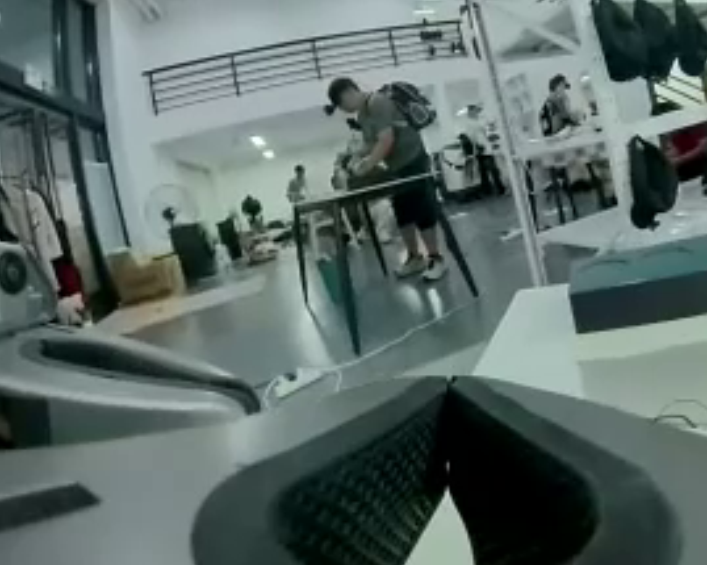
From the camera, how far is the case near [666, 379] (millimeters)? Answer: 361
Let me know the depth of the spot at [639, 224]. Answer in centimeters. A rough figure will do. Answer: 91
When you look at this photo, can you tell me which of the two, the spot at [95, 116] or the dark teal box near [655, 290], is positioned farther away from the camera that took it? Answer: spot at [95, 116]
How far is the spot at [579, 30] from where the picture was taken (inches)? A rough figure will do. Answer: 32
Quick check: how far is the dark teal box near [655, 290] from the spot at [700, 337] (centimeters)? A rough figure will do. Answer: 9
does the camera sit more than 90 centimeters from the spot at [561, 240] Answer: Yes.
